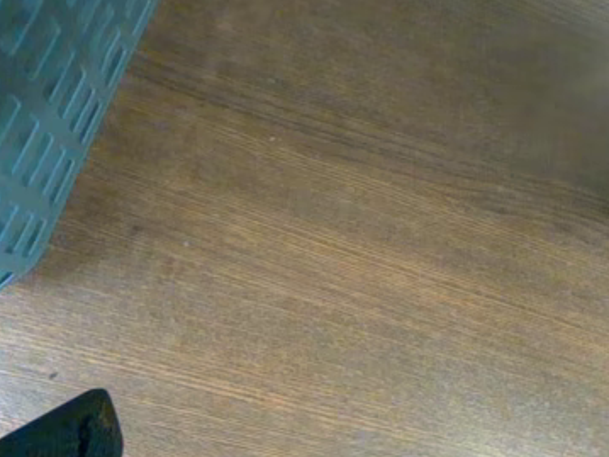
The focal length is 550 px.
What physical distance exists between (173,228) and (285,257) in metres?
0.074

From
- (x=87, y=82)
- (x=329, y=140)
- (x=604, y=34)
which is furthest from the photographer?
(x=604, y=34)

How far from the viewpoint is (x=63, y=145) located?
0.987ft

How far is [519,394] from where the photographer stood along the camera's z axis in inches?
14.34

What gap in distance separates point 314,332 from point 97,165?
177 millimetres

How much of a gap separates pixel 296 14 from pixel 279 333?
0.229 m

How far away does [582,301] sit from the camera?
0.378 metres

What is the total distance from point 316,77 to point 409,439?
0.844 ft

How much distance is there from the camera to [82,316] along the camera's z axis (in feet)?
1.186

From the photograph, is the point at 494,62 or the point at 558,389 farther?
the point at 494,62

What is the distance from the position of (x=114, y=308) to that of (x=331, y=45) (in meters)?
0.232

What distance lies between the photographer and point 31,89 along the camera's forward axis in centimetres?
24.4

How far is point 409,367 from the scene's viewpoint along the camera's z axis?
0.364 m

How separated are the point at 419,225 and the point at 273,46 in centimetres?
16.5

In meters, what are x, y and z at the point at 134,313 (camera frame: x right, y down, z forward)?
(-0.103, 0.053, 0.363)

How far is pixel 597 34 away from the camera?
42.0 centimetres

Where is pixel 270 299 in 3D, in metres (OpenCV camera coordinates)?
(-0.021, 0.046, 0.369)

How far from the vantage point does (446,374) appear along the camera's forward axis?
36.4cm

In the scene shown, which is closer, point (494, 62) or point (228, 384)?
point (228, 384)

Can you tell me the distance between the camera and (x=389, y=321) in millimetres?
369

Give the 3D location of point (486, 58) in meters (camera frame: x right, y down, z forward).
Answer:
(0.140, -0.132, 0.410)

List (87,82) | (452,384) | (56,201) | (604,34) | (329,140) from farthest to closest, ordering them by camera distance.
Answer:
1. (604,34)
2. (329,140)
3. (452,384)
4. (56,201)
5. (87,82)

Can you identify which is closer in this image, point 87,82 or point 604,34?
point 87,82
